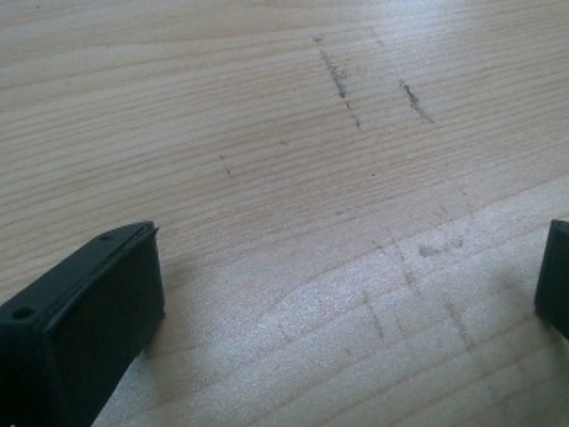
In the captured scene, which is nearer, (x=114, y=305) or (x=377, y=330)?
(x=114, y=305)

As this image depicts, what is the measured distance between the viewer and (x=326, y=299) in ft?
0.318

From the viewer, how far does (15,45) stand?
0.471ft

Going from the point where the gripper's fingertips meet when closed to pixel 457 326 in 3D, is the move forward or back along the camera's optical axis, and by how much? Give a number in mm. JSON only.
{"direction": "back", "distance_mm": 20}

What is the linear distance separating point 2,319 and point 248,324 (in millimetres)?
52

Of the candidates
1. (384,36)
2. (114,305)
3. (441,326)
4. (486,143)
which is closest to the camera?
(114,305)

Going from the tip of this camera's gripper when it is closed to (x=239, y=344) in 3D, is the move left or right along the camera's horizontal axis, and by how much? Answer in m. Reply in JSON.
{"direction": "left", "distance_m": 0.028}

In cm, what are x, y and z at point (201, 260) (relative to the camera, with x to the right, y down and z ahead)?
(-2.2, 1.2, 10.4)

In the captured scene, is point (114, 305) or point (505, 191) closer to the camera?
point (114, 305)

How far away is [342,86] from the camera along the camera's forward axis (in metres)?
0.127

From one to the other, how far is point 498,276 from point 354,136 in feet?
0.187

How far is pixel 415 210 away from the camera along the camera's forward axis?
10.6 cm

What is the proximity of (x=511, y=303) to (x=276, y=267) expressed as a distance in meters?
0.060

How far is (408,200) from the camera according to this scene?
0.108 m

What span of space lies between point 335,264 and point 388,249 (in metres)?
0.015

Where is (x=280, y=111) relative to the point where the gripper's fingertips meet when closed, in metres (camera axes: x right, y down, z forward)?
(-0.019, -0.039, 0.012)

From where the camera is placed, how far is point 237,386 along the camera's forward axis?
8.9cm

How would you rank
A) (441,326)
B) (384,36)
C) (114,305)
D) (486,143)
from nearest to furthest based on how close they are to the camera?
1. (114,305)
2. (441,326)
3. (486,143)
4. (384,36)

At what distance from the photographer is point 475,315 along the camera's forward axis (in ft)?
0.304

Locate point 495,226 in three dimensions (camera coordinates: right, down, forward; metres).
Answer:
(0.058, 0.004, 0.102)

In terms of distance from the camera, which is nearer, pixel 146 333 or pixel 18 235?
pixel 146 333

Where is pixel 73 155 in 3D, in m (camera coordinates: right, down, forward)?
(-0.064, -0.018, 0.121)

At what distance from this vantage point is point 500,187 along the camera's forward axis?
0.107 m

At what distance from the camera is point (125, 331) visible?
73mm

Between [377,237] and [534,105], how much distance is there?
0.234ft

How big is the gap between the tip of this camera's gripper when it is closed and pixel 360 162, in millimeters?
22
